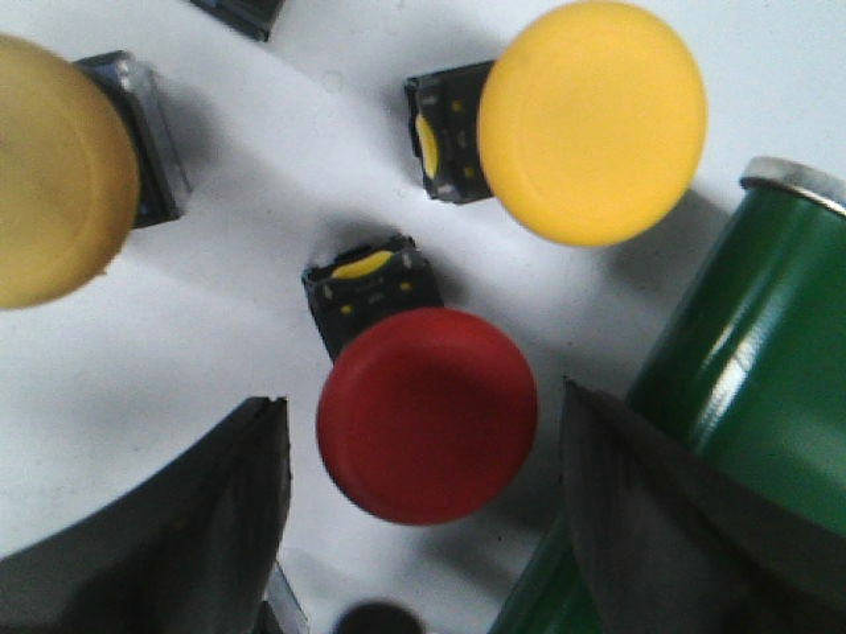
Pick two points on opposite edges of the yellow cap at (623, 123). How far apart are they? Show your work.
True span ≈ 3.8 cm
Opposite edges: (479, 123), (705, 123)
Span in pixels = 705 - 479 = 226 px
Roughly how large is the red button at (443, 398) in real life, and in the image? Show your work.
True span ≈ 3.8 cm
Opposite edges: (347, 495), (505, 337)
Span in pixels = √((505 - 347)² + (495 - 337)²) = 223 px
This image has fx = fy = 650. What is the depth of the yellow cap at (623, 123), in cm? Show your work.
Depth = focal length × true span / span in pixels = 650 × 3.8 / 226 = 10.9 cm
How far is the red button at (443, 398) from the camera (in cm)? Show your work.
Depth = focal length × true span / span in pixels = 650 × 3.8 / 223 = 11.1 cm
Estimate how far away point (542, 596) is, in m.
0.137
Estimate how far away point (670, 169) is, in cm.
10.8
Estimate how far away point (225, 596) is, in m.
0.087
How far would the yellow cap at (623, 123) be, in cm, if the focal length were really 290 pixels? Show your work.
Depth = focal length × true span / span in pixels = 290 × 3.8 / 226 = 4.9 cm
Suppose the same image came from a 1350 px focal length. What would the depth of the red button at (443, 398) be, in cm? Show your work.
Depth = focal length × true span / span in pixels = 1350 × 3.8 / 223 = 23.0 cm
